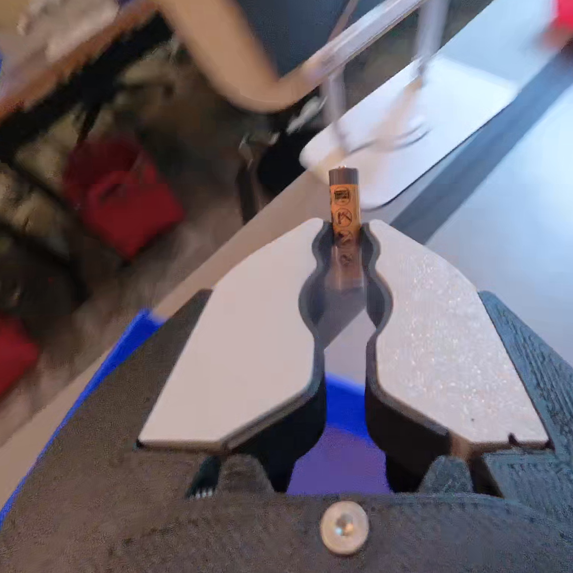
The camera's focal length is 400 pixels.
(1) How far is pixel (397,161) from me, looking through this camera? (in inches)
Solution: about 17.1 inches
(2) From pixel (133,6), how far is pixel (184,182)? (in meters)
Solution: about 0.799 meters
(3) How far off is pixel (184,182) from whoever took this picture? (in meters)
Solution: about 1.920 meters
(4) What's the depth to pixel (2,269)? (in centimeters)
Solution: about 220.7 centimeters
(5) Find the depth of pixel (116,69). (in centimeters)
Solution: about 133.3 centimeters
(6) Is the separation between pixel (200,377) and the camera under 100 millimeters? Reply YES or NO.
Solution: YES
